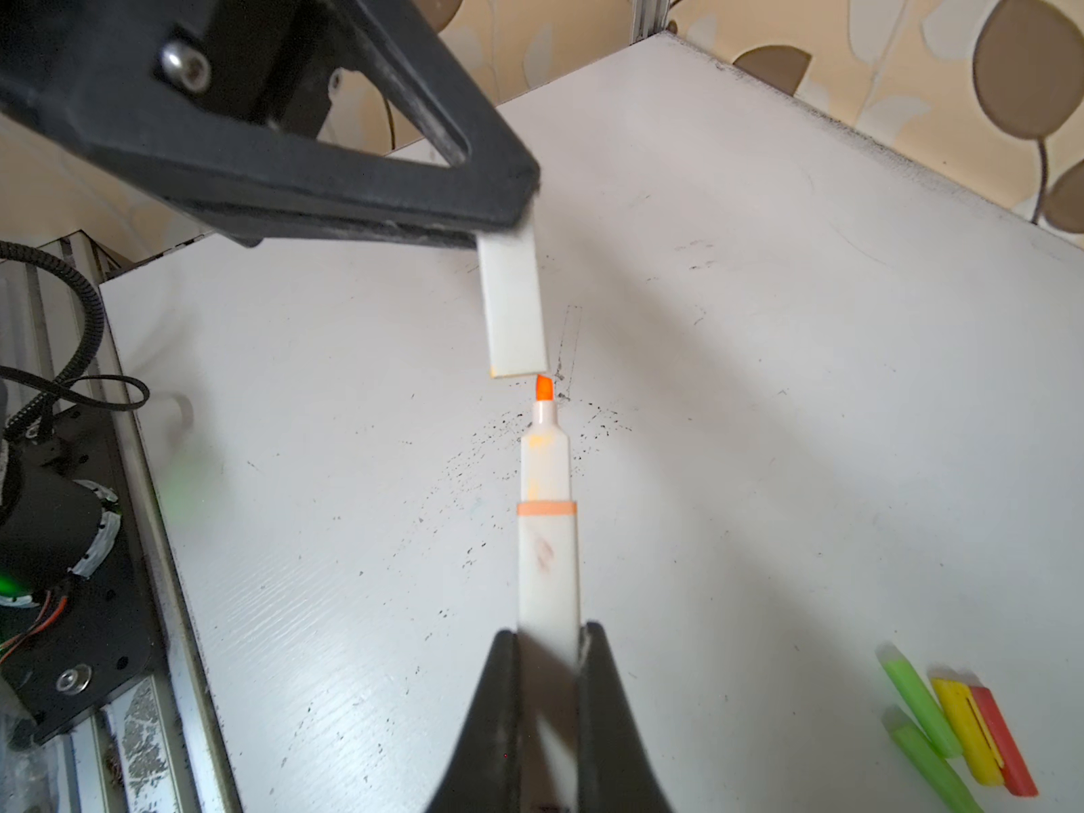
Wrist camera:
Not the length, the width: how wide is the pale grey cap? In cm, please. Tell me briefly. About 1.3 centimeters across.
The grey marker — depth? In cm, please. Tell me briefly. Depth: 8.9 centimeters.
